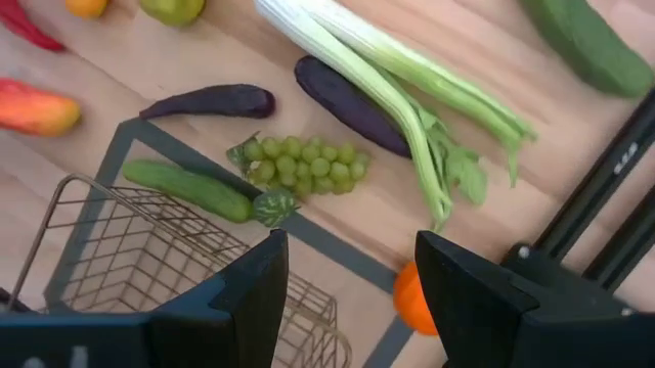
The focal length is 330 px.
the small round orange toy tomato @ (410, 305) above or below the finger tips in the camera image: Below
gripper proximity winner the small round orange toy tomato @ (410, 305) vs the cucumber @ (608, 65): The small round orange toy tomato
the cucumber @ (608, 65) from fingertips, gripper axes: Right: 9.2 inches, up: 2.1 inches and forward: 8.2 inches
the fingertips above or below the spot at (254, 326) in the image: Above
